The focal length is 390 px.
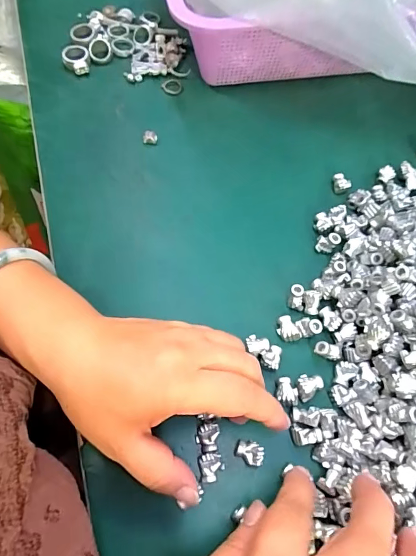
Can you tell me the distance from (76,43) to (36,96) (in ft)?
0.229

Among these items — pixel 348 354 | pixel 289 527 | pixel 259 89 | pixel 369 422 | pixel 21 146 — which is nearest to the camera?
pixel 289 527

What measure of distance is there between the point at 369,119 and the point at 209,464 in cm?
35.2

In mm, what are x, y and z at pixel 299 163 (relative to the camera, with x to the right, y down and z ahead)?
(82, -103, 352)

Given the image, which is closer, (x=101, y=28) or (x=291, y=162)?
(x=291, y=162)

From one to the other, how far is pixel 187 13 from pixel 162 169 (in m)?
0.122

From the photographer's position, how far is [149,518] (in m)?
0.230

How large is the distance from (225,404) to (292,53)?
0.319 m

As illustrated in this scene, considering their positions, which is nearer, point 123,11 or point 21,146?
point 123,11

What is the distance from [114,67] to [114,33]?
1.95 inches

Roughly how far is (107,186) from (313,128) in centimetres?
20.2

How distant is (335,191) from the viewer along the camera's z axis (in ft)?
1.104

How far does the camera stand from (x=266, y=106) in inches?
14.91

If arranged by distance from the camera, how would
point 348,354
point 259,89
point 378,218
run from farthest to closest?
point 259,89 → point 378,218 → point 348,354

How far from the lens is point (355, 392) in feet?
0.846

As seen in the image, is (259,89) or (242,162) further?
(259,89)

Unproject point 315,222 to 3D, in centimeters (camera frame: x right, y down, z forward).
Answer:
(8.8, -4.6, 32.2)

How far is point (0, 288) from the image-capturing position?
0.224m

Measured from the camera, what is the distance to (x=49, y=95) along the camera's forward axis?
0.379 metres

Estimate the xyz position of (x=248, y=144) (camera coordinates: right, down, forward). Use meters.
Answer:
(0.036, -0.120, 0.353)

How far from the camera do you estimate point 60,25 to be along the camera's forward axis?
0.418 m

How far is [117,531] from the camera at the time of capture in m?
0.224

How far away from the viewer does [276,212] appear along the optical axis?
1.070 ft
